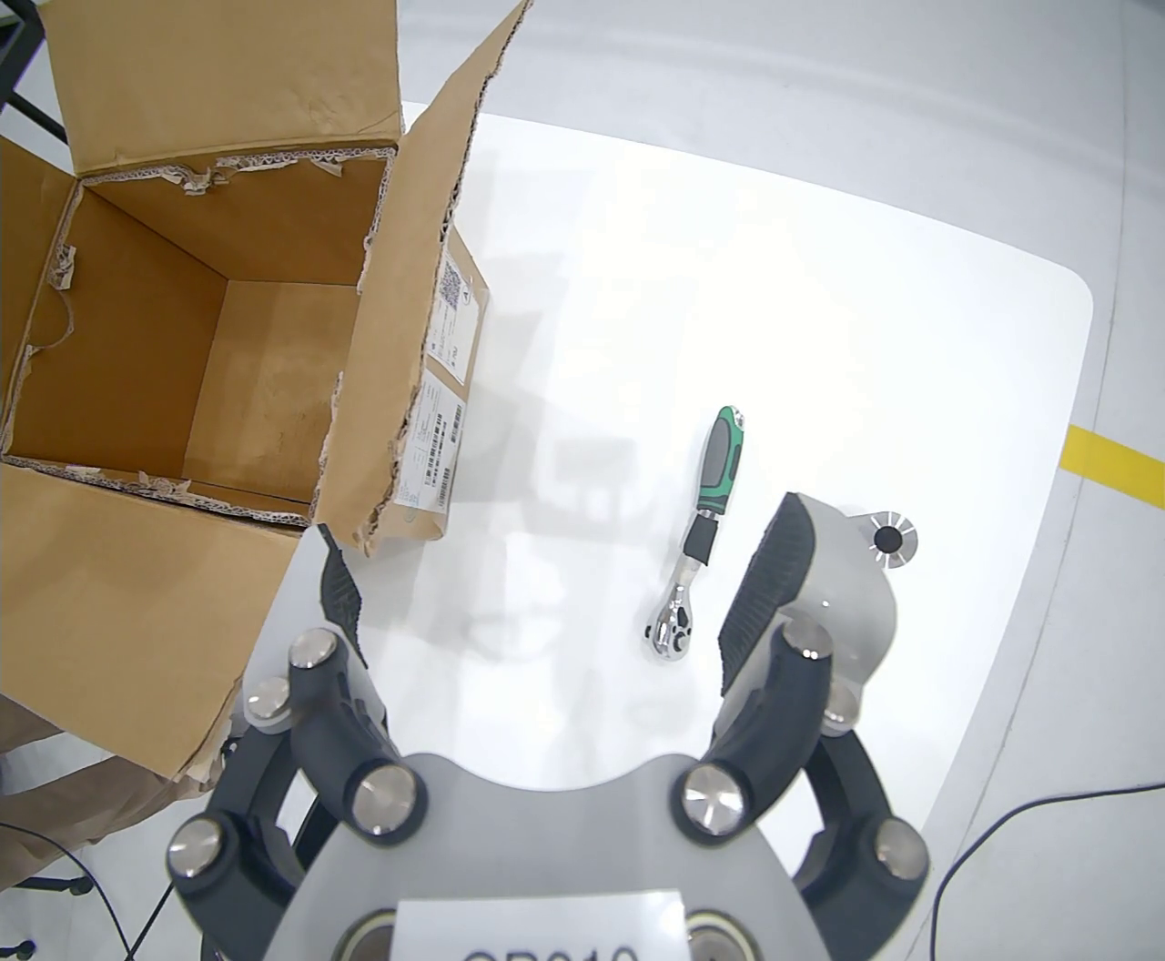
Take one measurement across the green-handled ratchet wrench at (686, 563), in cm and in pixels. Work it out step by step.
Physical size ≈ 20.3 cm
Endpoints: (661, 657), (731, 406)
Size in pixels = √((731 - 661)² + (657 - 406)²) = 261 px
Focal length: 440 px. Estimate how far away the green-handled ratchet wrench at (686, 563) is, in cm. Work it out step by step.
Distance from the camera = focal length · physical size / size in pixels = 440 · 20.3 / 261 = 34.2 cm
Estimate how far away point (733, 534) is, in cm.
35.2
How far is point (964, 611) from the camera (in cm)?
32.1
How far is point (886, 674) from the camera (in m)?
0.32
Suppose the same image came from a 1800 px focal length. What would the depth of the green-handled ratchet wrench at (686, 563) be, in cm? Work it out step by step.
Distance from the camera = focal length · physical size / size in pixels = 1800 · 20.3 / 261 = 140.0 cm
